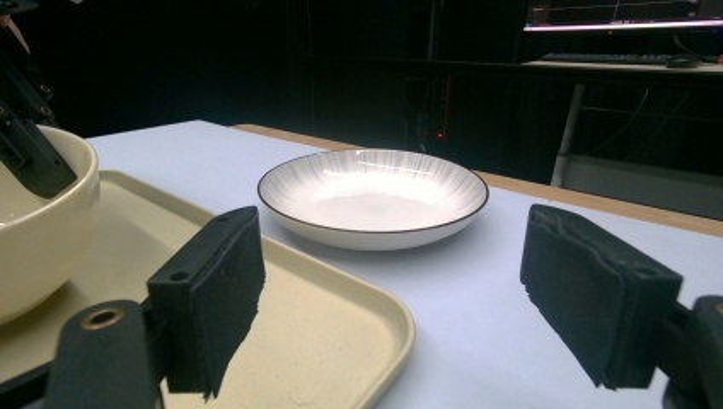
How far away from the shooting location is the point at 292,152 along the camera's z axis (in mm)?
482

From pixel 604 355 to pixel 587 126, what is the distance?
1656mm

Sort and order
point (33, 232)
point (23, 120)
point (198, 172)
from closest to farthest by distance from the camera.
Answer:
point (33, 232) → point (23, 120) → point (198, 172)

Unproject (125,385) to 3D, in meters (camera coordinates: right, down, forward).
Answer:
(-0.029, 0.023, 0.045)

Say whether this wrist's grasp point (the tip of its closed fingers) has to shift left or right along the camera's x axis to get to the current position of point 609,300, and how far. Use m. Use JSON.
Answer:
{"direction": "right", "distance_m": 0.037}

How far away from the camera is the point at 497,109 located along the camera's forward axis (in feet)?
4.702

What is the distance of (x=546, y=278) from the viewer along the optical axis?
0.088 m

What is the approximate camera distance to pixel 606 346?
0.070m

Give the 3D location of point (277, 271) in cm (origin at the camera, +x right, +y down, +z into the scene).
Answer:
(-5.2, 4.2, 23.2)

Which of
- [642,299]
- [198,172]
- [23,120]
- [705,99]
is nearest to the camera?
[642,299]

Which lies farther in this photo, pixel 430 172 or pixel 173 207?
pixel 430 172

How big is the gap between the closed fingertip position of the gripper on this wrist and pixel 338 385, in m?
0.086

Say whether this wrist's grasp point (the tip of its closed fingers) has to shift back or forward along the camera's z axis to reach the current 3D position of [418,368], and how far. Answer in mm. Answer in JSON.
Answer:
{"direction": "forward", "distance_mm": 57}

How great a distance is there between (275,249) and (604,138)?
5.226 feet

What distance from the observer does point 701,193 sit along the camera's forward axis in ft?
4.252

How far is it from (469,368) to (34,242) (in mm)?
199

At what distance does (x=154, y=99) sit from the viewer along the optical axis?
954 millimetres

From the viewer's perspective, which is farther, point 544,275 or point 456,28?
point 456,28

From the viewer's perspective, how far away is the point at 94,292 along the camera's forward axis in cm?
21.3

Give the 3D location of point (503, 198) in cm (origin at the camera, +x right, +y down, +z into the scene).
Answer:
(13.7, -0.5, 35.6)

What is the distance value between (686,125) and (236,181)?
1.599 meters

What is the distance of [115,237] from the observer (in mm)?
269

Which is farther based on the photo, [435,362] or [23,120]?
[23,120]

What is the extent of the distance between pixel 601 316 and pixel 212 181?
37.2 centimetres

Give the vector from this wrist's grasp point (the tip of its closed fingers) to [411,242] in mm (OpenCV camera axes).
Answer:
(23, 18, 122)

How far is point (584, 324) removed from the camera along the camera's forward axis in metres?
0.076

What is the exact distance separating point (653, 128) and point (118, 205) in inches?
65.92
